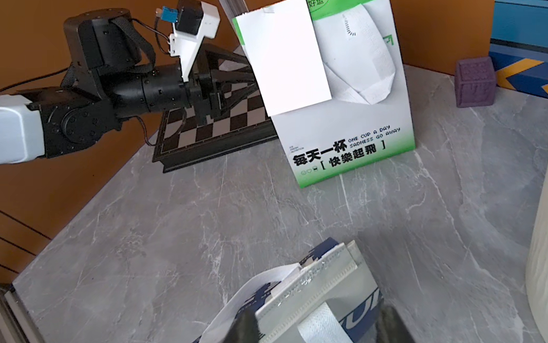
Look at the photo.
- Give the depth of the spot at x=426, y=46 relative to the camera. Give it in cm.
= 61.4
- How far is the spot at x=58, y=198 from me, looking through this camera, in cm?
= 78.7
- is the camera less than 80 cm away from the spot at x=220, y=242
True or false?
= true
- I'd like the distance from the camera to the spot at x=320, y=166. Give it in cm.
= 55.5
